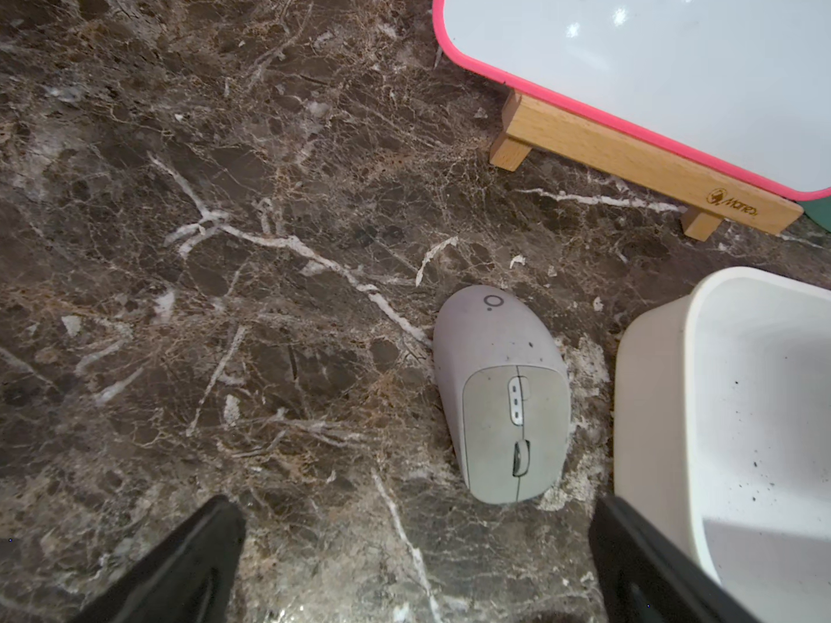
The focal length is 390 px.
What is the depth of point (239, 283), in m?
0.207
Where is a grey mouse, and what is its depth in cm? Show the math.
Location: (496, 357)
Opposite edges: (444, 407), (566, 374)
Span in pixels = √((566 - 444)² + (407 - 374)²) = 126 px
True span ≈ 6.4 cm
Depth = focal length × true span / span in pixels = 390 × 6.4 / 126 = 19.8 cm
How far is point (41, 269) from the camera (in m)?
0.187
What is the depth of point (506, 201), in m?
0.259
